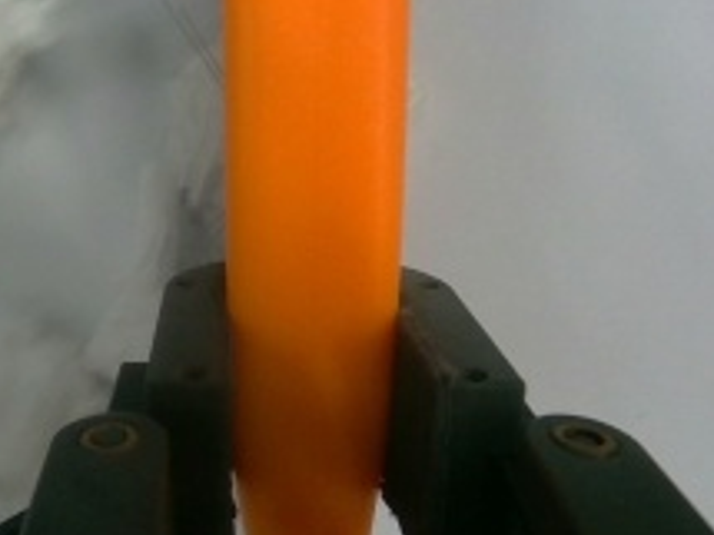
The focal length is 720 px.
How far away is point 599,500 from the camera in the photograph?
0.066 metres

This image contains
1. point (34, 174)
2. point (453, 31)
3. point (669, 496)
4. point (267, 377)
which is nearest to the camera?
point (669, 496)

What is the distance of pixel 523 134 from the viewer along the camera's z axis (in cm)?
17.1

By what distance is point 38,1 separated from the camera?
14.4cm

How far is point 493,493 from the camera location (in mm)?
80

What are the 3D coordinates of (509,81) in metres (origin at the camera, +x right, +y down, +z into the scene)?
(0.033, -0.042, 0.170)

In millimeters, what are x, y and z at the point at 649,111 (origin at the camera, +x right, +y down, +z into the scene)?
(66, -36, 180)

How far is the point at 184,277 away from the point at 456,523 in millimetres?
54

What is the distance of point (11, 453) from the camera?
0.138 meters

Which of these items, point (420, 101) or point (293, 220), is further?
point (420, 101)

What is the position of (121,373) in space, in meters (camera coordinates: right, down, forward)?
(-0.030, 0.013, 0.087)

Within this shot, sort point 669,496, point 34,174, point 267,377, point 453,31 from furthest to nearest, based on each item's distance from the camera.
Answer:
point 453,31
point 34,174
point 267,377
point 669,496

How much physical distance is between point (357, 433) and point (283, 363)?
13 mm

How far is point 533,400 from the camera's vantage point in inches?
6.72

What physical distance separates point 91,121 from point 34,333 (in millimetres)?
47

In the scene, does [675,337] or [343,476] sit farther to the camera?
[675,337]

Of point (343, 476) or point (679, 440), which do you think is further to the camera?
point (679, 440)

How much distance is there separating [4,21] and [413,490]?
12.5cm

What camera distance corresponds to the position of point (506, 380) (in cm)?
7.9

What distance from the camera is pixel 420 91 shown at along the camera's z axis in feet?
0.537

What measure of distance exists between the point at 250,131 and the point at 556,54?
110 mm

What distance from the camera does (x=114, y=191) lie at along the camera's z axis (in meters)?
0.149

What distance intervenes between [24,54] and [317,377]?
103 mm
